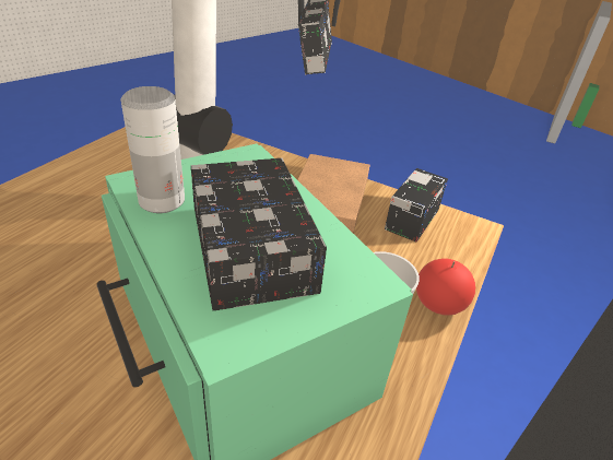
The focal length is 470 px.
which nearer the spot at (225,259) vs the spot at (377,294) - The spot at (225,259)
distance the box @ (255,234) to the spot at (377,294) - 5.3 inches
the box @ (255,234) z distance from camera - 16.7 inches
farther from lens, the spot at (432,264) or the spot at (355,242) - The spot at (432,264)
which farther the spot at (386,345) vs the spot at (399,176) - The spot at (399,176)
